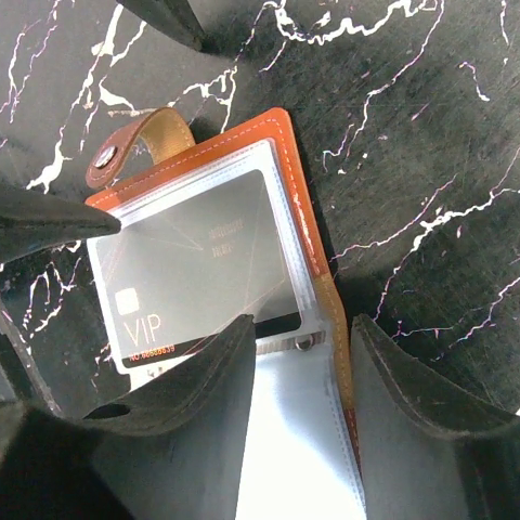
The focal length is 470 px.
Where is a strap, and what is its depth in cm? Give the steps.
Pixel: (161, 129)
Edge pixels: (86, 170), (185, 123)
Size in pixels = √((185 - 86)² + (170 - 123)²) = 110 px
Actual size ≈ 3.9 cm
Depth = focal length × actual size / size in pixels = 470 × 3.9 / 110 = 16.7 cm
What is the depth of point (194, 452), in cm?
6.9
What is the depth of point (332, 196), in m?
0.153
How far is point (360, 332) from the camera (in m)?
0.127
